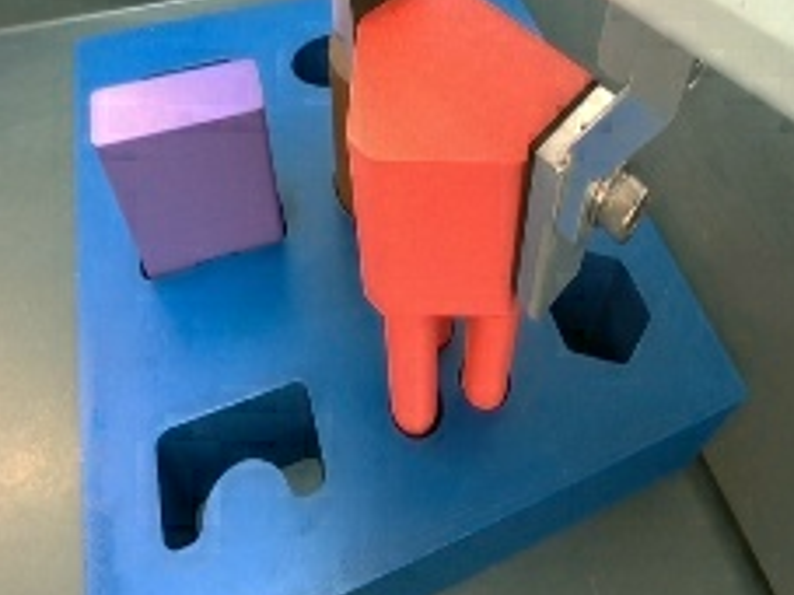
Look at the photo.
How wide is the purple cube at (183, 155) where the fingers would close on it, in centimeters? 5.0
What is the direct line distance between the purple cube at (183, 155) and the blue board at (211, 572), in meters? 0.100
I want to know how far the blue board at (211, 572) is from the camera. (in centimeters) 16.3
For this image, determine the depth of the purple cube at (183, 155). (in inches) 7.1
